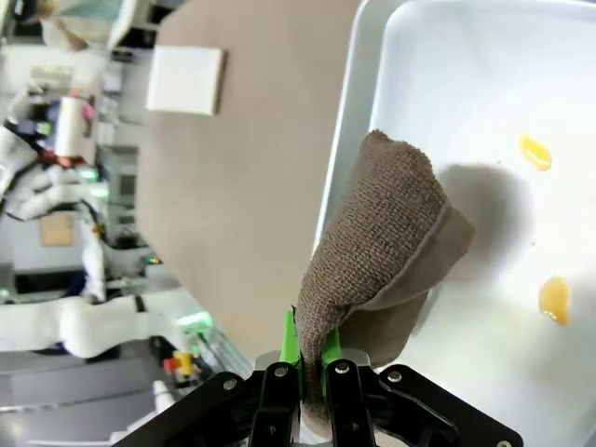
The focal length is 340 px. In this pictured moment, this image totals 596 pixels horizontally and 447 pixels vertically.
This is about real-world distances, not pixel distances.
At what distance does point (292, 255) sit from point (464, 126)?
0.224m

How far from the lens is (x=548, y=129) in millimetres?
166

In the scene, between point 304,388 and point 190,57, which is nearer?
point 304,388

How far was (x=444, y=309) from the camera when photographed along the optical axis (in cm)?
25.2

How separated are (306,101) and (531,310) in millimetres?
287

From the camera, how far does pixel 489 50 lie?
0.190 meters

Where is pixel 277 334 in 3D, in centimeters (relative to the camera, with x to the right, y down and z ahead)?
(-1.7, 12.5, 41.0)

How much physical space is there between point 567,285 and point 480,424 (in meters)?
0.163

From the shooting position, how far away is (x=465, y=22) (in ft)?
0.655

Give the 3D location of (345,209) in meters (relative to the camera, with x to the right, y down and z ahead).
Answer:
(0.020, -0.009, 0.122)

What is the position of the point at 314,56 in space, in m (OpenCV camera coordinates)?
(0.025, -0.188, 0.325)

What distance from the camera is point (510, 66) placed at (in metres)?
0.179

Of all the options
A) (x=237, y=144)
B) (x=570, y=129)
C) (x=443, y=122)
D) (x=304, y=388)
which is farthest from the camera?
(x=237, y=144)

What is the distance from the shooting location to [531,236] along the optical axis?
18.7 centimetres

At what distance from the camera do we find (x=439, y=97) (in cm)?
23.6

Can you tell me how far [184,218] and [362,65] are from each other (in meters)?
0.459

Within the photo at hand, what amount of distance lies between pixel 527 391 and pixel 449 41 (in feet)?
0.896

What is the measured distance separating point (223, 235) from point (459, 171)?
35.6 cm

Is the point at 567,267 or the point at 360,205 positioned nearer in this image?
the point at 360,205

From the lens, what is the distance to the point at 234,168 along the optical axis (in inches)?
18.32

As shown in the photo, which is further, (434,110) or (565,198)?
(434,110)

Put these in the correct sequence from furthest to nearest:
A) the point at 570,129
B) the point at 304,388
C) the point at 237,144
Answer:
the point at 237,144
the point at 570,129
the point at 304,388

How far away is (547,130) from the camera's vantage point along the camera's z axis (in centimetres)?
16.7
